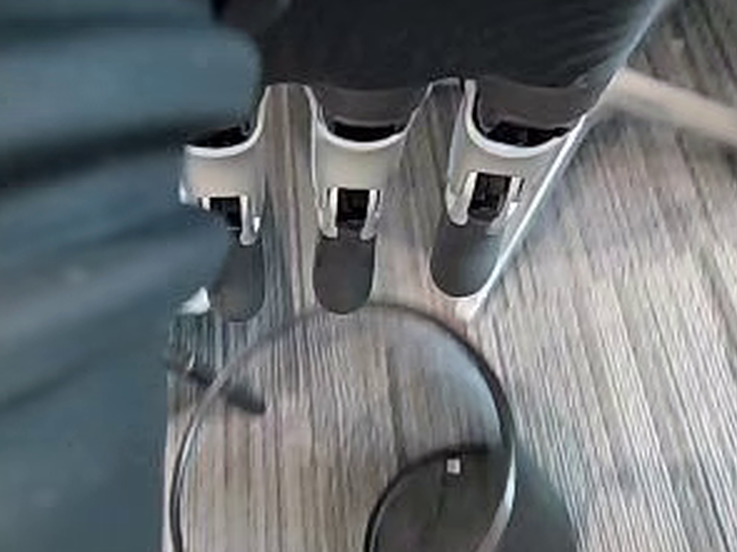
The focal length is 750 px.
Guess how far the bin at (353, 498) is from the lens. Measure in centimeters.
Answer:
68.7 centimeters
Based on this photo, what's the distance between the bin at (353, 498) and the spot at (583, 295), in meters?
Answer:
0.274 meters
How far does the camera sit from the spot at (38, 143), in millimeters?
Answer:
49 millimeters
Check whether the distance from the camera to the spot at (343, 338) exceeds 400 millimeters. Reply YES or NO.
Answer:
YES
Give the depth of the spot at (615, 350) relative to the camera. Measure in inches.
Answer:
25.3 inches
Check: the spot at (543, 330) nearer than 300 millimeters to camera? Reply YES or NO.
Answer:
NO
